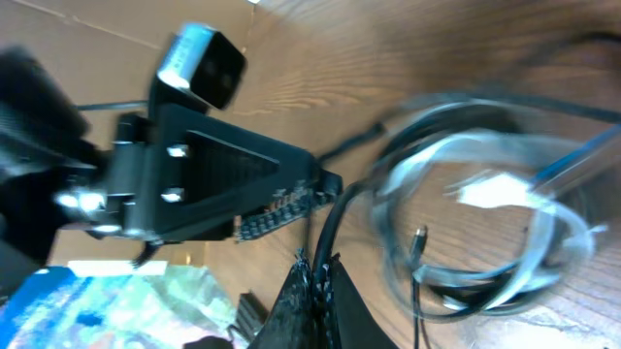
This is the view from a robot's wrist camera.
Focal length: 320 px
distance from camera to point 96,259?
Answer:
81cm
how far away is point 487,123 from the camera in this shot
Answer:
29cm
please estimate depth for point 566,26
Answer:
25cm
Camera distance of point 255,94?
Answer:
81cm
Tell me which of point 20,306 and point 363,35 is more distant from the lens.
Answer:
Point 20,306
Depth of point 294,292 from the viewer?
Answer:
8cm
